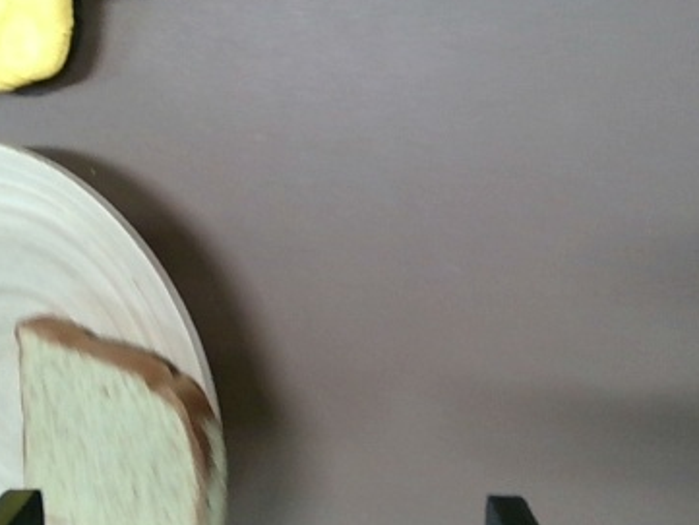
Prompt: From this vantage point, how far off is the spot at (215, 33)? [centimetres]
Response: 35.2 centimetres

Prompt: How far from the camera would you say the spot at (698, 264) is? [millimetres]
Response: 298 millimetres

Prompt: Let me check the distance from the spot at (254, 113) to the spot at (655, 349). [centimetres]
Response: 20.4 centimetres

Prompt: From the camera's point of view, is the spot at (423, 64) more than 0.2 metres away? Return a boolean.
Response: true

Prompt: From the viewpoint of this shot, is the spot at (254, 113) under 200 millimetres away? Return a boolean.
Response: false

